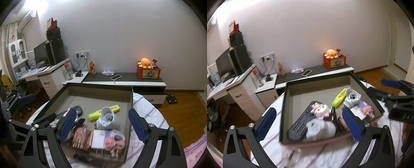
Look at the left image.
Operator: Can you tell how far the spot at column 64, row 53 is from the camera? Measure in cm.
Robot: It's roughly 108.6 centimeters from the lens.
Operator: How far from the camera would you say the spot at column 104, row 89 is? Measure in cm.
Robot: Looks like 29.5 centimeters.
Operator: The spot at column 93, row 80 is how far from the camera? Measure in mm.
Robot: I'd say 1099 millimeters.
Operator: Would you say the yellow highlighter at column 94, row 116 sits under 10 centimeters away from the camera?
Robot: No
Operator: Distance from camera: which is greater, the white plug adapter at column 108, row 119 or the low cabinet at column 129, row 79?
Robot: That's the low cabinet.
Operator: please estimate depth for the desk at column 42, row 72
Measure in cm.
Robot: Somewhere near 81.9 centimeters.
